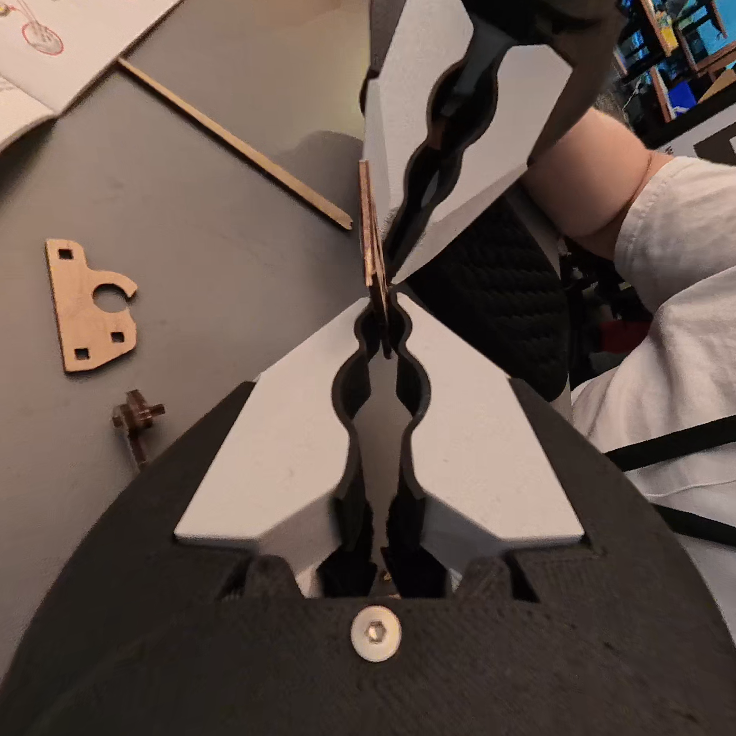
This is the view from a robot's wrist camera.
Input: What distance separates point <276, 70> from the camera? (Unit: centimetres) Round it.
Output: Approx. 20 centimetres
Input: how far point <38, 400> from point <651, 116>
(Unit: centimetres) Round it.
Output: Approx. 365 centimetres
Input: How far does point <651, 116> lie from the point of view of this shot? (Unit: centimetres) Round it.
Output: Approx. 265 centimetres
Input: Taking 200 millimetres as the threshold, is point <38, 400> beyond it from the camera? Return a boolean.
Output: False
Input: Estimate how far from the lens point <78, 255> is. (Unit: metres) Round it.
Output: Approx. 0.12 metres
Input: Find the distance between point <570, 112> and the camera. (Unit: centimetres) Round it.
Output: Approx. 14 centimetres
